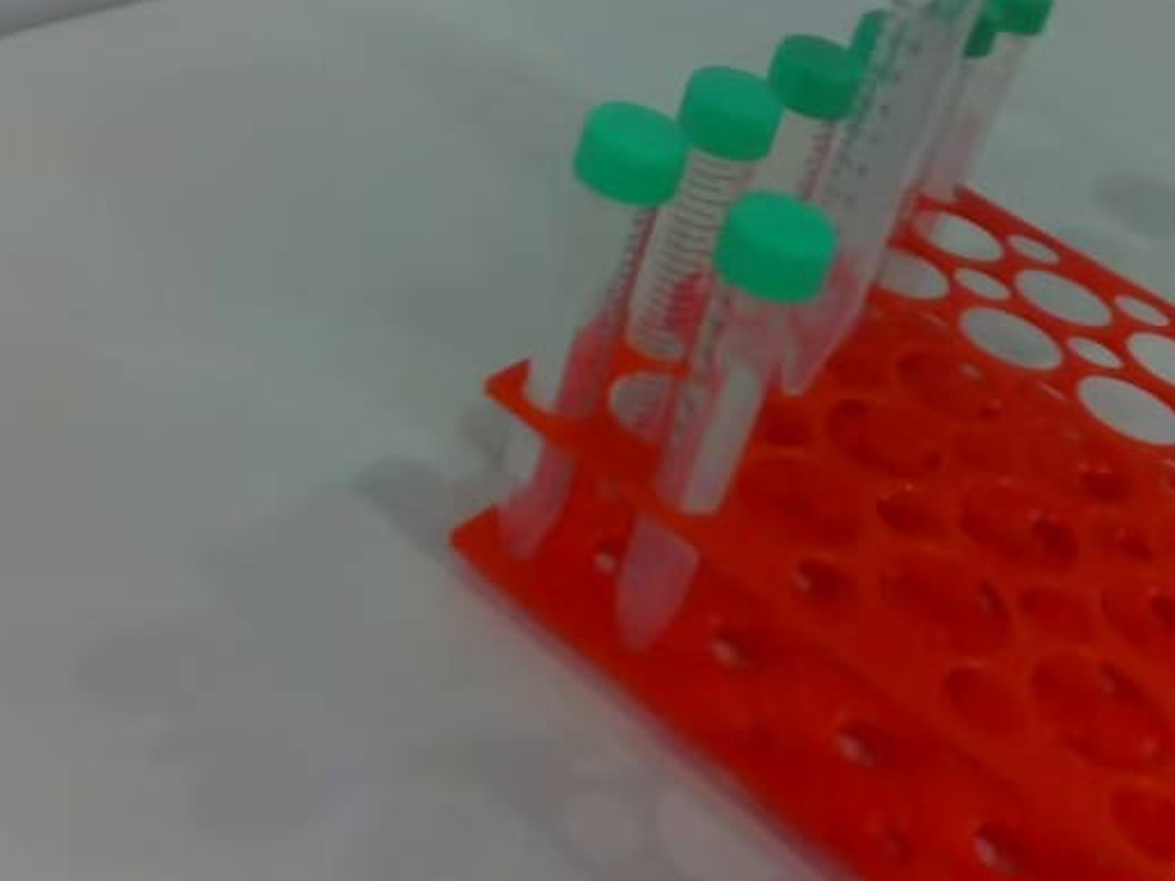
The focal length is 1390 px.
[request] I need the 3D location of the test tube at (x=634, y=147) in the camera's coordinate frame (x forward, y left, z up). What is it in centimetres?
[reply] (25.7, 0.1, 5.4)
